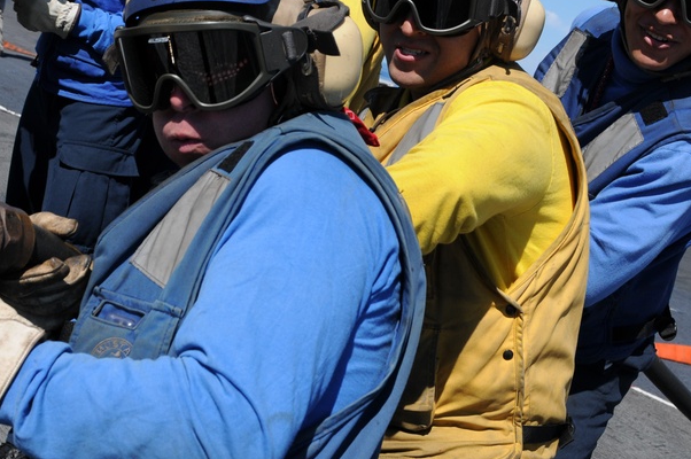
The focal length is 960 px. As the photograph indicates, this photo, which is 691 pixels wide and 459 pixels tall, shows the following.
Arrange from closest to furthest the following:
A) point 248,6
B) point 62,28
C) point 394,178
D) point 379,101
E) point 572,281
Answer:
point 248,6 < point 394,178 < point 572,281 < point 379,101 < point 62,28

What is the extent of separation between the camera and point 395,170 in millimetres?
2011

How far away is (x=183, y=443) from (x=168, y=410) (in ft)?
0.18

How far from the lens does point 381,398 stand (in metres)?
1.74

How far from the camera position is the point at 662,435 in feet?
19.8

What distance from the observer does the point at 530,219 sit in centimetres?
232

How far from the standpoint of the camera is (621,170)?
9.96ft

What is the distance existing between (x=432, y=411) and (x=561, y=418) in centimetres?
37

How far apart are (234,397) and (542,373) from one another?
113 cm

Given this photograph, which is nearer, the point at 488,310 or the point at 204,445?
the point at 204,445

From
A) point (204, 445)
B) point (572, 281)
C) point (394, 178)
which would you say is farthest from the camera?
point (572, 281)

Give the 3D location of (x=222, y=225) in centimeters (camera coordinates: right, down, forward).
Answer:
(-20, -1, 155)

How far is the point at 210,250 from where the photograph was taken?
1.56 meters

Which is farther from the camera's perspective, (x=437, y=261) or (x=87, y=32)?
(x=87, y=32)

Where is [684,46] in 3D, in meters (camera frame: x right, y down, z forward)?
(1.11, -0.60, 3.21)

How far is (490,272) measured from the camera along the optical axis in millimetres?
2287

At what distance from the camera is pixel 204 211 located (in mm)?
1614

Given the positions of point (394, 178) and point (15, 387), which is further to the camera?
point (394, 178)

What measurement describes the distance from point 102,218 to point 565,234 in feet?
7.65

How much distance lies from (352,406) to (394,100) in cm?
138

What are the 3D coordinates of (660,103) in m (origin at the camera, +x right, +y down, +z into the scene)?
(1.01, -0.40, 3.12)

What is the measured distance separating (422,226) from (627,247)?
1120 mm

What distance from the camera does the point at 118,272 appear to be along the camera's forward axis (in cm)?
168
